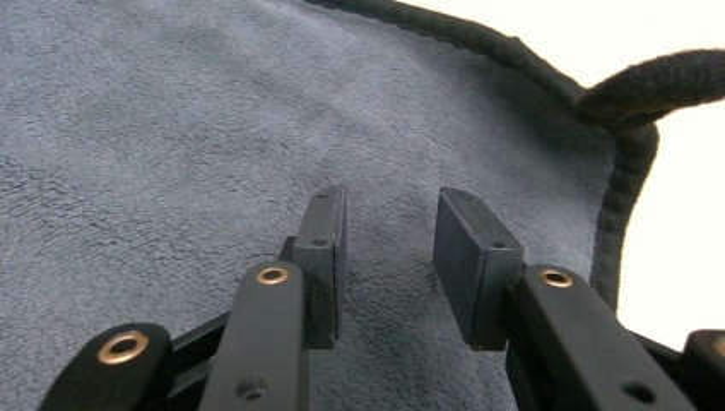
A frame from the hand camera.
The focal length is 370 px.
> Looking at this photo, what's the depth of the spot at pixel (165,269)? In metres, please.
0.104 m
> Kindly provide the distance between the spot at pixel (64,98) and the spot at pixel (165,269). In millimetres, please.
98 mm
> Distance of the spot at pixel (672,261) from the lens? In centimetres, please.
14.3 cm
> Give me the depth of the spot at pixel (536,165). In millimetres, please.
163 mm
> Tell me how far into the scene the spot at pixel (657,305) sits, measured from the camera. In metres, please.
0.133 m
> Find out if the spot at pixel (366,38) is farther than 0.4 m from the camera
no
